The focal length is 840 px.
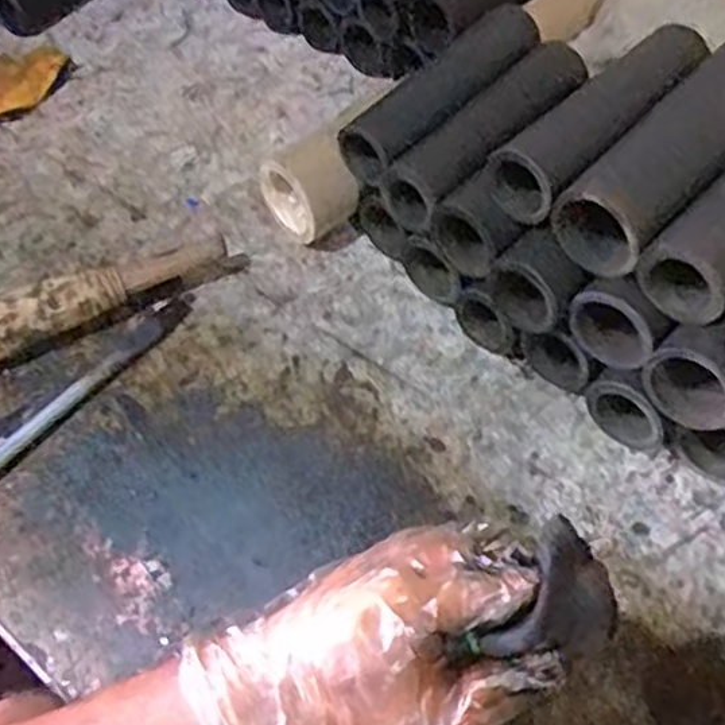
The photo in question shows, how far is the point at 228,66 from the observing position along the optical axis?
814mm

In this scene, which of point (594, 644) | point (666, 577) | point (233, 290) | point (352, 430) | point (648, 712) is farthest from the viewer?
point (233, 290)

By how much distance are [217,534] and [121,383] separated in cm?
13.4

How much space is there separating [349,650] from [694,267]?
0.283 meters

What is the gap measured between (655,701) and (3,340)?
1.525ft

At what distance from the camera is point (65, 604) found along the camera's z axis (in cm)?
48.3

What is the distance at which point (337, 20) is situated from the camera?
787mm

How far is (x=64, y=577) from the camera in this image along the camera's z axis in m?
0.494

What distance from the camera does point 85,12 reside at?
2.875ft

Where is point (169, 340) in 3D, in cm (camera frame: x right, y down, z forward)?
(-14.0, -1.6, 60.6)

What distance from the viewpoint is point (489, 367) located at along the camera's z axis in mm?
592

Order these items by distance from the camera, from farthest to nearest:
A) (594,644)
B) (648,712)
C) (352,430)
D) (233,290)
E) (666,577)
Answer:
(233,290) → (352,430) → (666,577) → (648,712) → (594,644)

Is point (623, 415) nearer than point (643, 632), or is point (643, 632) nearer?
point (643, 632)

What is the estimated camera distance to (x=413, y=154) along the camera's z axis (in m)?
0.592

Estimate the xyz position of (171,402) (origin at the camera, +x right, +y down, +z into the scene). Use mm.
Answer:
(-132, 28, 576)

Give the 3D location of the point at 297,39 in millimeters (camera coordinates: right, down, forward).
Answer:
(-65, -316, 834)

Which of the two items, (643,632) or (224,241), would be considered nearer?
(643,632)

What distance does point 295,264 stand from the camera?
2.158 ft

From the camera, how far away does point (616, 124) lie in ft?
1.711

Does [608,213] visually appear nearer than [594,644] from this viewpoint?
No

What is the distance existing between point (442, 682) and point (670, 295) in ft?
0.836

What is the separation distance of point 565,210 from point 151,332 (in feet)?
0.980

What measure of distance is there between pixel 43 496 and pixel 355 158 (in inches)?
12.68
